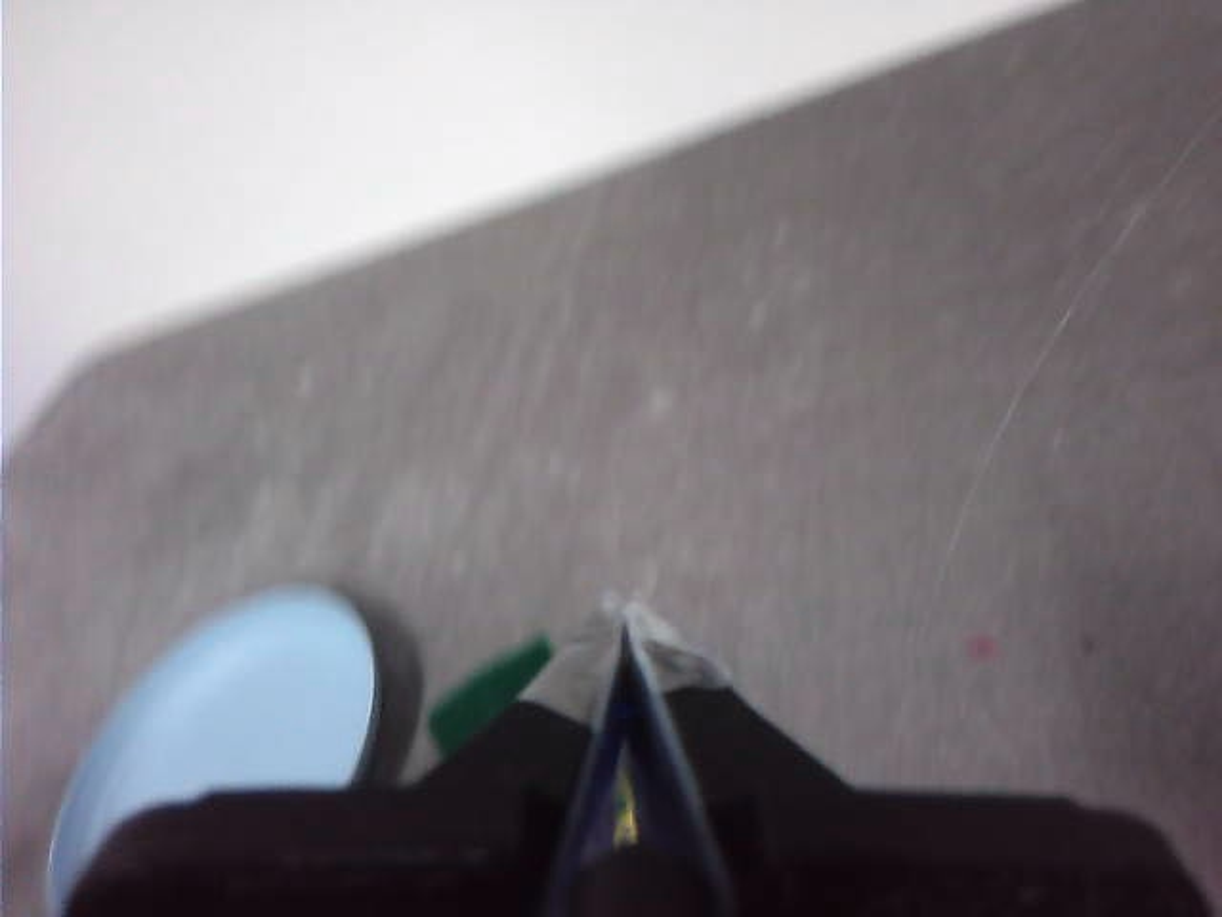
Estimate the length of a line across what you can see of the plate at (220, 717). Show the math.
Actual size ≈ 18.3 cm
Edges: (67, 788), (375, 659)
Size in the image = √((375 - 67)² + (788 - 659)²) = 334 px
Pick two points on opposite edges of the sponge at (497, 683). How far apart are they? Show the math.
Actual size ≈ 6.8 cm
Edges: (432, 738), (550, 641)
Size in the image = √((550 - 432)² + (738 - 641)²) = 153 px
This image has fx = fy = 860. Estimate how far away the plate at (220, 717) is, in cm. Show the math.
Distance from the camera = focal length × actual size / size in the image = 860 × 18.3 / 334 = 47.1 cm
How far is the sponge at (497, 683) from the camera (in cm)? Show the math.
Distance from the camera = focal length × actual size / size in the image = 860 × 6.8 / 153 = 38.2 cm
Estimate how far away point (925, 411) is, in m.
0.43
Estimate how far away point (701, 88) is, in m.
0.72
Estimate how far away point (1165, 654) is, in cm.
31.4
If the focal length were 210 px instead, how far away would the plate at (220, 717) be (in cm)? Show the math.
Distance from the camera = focal length × actual size / size in the image = 210 × 18.3 / 334 = 11.5 cm
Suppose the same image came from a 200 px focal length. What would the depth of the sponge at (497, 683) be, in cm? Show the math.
Distance from the camera = focal length × actual size / size in the image = 200 × 6.8 / 153 = 8.9 cm
